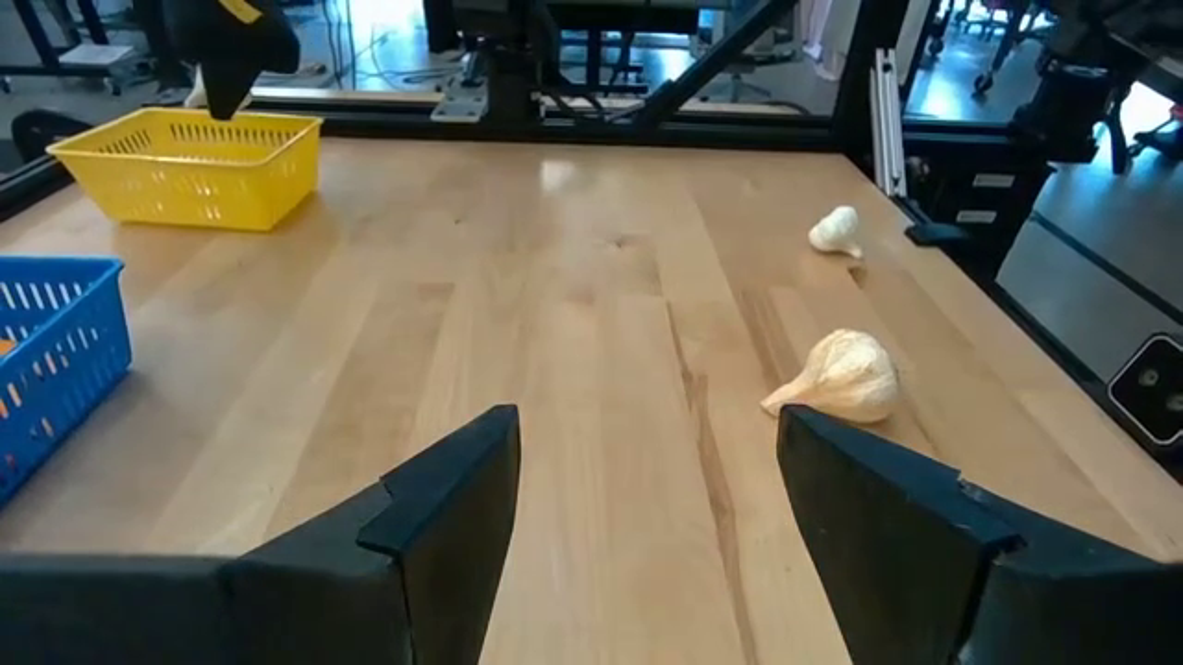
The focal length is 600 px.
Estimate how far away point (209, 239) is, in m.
0.43
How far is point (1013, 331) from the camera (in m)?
0.39
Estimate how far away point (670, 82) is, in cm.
60.7
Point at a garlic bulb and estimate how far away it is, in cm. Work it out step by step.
Position in the image: (832, 233)
Edge pixels: (808, 232), (854, 232)
Size in pixels = 854 - 808 = 46 px
Actual size ≈ 3.4 cm
Distance = focal length · actual size / size in pixels = 600 · 3.4 / 46 = 44.3 cm
